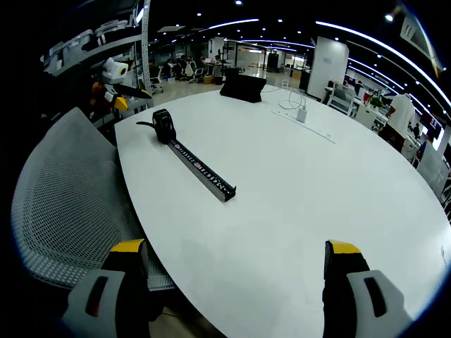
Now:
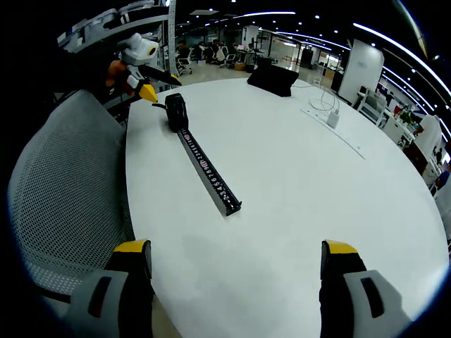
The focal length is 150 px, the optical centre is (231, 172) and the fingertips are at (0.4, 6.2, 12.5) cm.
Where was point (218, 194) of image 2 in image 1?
[215, 186]
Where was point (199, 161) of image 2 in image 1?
[192, 163]
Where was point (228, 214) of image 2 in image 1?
[226, 200]
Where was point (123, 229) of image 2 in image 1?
[129, 229]
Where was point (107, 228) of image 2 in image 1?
[115, 229]
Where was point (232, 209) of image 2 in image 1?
[230, 194]
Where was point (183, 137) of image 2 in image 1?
[174, 147]
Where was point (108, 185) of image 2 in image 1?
[109, 193]
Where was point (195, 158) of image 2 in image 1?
[189, 161]
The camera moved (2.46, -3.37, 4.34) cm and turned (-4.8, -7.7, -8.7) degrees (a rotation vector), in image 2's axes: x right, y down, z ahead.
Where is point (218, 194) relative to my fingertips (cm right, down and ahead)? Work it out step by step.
In image 1: (215, 186)
Lens distortion: small
Without the rotation = (215, 186) rotated by (4.8, 7.7, 8.7) degrees = (234, 172)
Disparity in y = 172 − 194 = -22 px
Pixels from centre = 172 − 172 = 0 px
Depth = (focal length × move down − pixels from centre × move ahead) / disparity = (150 × (-3.37) − 0 × 4.34) / (-22) = (-505.5 − 0) / (-22) = -505.5 / (-22) = 23.0 cm
Right of the camera = (x − centre x) × depth / focal length = (218 − 231) × 23.0 / 150 = -2.0 cm
Down from the camera = (y − centre y) × depth / focal length = (194 − 172) × 23.0 / 150 = 3.4 cm
From the fingertips = (right, down, depth) − fingertips = (-2.0, 3.4, 23.0) − (0.4, 6.2, 12.5) = (-2.4, -2.8, 10.5) cm
Is that point where the fingertips would close? no
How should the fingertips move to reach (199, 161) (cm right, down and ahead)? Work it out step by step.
In image 1: (192, 163)
Lens distortion: small
Without the rotation = (192, 163) rotated by (4.8, 7.7, 8.7) degrees = (215, 146)
Disparity in x = 215 − 199 = 16 px
Pixels from centre = 215 − 231 = -16 px
Depth = (focal length × move right − pixels from centre × move ahead) / disparity = (150 × 2.46 − (-16) × 4.34) / 16 = (369 − (-69.44)) / 16 = 438.44 / 16 = 27.4 cm
Right of the camera = (x − centre x) × depth / focal length = (199 − 231) × 27.4 / 150 = -5.8 cm
Down from the camera = (y − centre y) × depth / focal length = (161 − 172) × 27.4 / 150 = -2.0 cm
From the fingertips = (right, down, depth) − fingertips = (-5.8, -2.0, 27.4) − (0.4, 6.2, 12.5) = (-6.2, -8.2, 14.9) cm
Is that point where the fingertips would close? no
